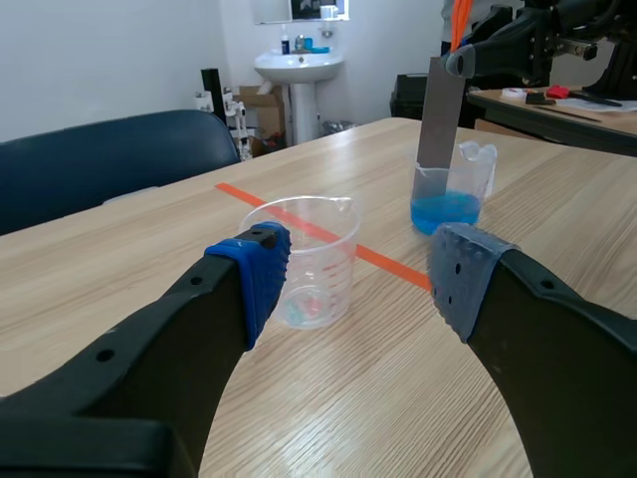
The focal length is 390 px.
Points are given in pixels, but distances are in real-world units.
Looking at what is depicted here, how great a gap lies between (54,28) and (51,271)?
1.844m

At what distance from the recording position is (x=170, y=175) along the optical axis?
770mm

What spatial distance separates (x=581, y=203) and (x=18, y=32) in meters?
2.112

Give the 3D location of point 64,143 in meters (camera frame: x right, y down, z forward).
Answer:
(-0.438, -0.174, 0.659)

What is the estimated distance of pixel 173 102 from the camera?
222.7 centimetres

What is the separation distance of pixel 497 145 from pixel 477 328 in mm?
716

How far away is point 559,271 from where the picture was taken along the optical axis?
1.258 feet

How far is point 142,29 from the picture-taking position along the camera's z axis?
1.993 m

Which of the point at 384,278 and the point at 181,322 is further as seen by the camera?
the point at 384,278

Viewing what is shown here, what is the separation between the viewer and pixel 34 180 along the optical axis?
0.620 meters

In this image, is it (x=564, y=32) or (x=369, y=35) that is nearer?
(x=564, y=32)

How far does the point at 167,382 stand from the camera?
0.262ft

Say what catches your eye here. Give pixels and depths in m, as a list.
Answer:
- white pedestal sink (300,67): 2.327 m

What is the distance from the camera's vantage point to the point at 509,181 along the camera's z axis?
0.585m

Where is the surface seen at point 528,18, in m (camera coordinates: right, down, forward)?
(0.184, -0.204, 0.346)

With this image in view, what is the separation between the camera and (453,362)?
28.8cm

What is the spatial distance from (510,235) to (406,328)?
210 millimetres
